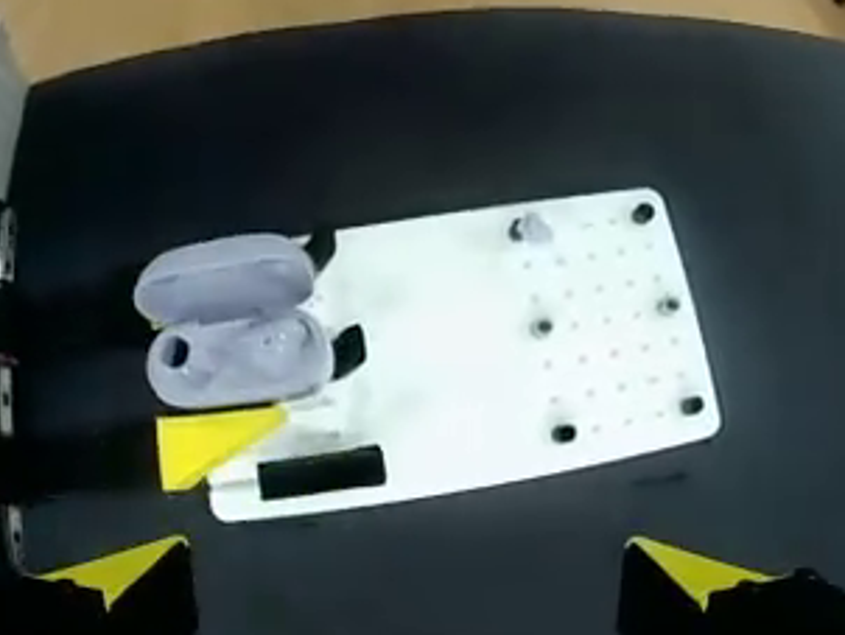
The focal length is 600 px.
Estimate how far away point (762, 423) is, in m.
0.328
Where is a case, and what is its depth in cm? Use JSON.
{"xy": [244, 356], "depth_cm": 15.2}
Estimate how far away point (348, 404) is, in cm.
32.4
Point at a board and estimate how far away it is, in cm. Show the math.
Location: (510, 339)
Opposite edges: (427, 216), (470, 487)
Span in the image = √((470 − 427)² + (487 − 216)²) = 274 px
Physical span ≈ 15.9 cm
Distance = focal length × physical span / span in the image = 600 × 15.9 / 274 = 34.8 cm
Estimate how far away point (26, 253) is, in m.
0.352
